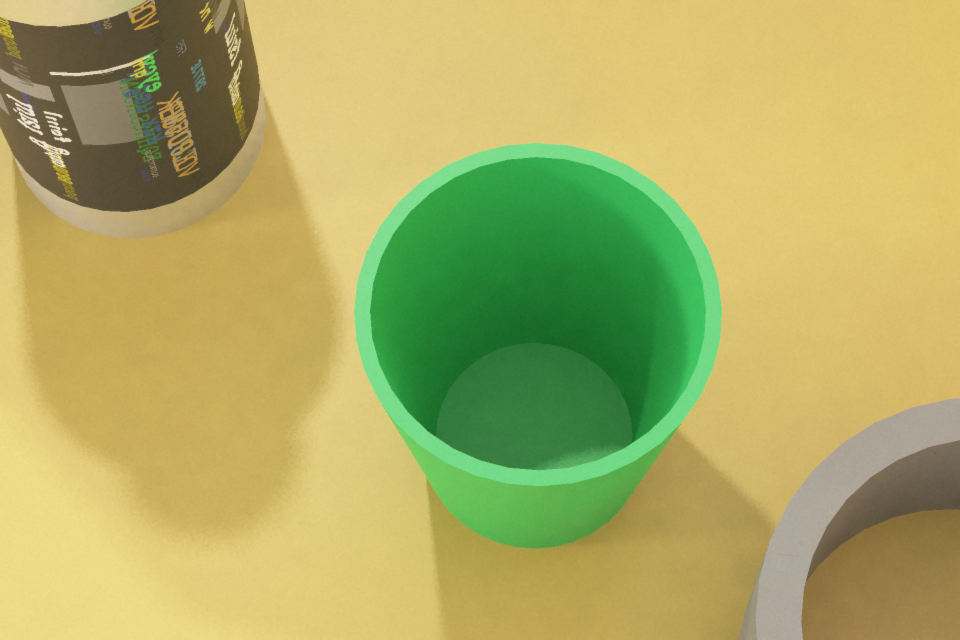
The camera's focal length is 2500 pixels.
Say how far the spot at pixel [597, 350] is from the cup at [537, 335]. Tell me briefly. They're about 0.5 inches apart.
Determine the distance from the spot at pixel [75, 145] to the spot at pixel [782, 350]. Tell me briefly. My estimate is 6.2 inches.
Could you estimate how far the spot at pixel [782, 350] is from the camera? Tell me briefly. The camera is 21.4 inches from the spot at pixel [782, 350].
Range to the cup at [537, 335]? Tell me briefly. Looks like 21.2 inches.
